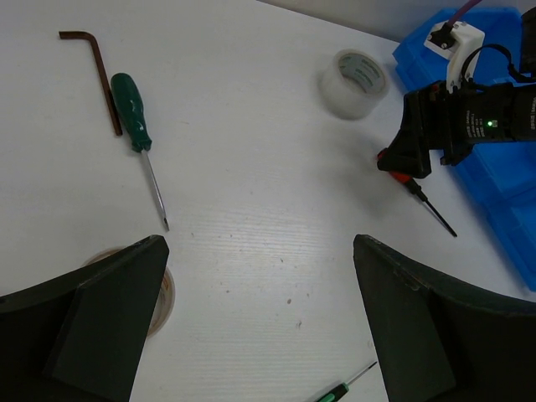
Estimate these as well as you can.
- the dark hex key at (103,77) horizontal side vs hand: left
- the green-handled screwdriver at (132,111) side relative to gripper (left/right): left
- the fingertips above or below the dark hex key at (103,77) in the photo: below
